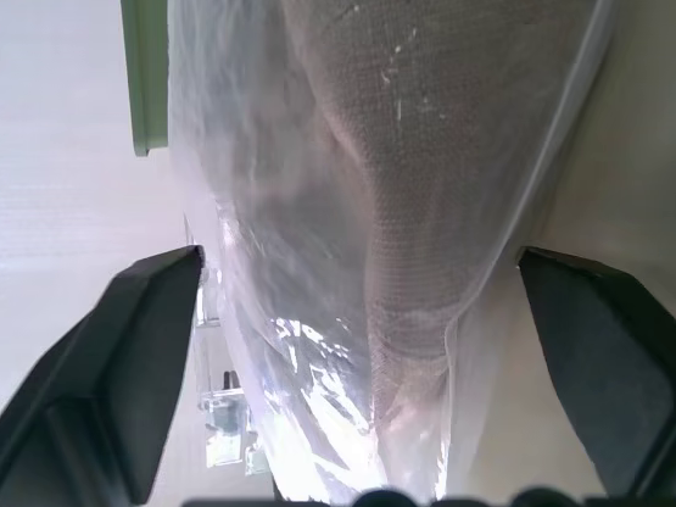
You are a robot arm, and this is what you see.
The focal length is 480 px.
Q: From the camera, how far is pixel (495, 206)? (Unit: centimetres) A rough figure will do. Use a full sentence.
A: The estimated depth of pixel (495, 206) from the camera is 8 cm.
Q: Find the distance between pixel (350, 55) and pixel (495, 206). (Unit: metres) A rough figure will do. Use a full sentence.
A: The estimated distance from pixel (495, 206) to pixel (350, 55) is 0.04 m.
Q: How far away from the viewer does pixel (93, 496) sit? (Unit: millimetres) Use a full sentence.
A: From the viewpoint of this photo, pixel (93, 496) is 66 mm away.
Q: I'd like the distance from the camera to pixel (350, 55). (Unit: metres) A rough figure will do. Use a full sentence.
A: Pixel (350, 55) has a depth from the camera of 0.07 m.
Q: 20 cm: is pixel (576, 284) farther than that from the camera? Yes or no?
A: no
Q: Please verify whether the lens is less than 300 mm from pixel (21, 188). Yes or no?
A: no
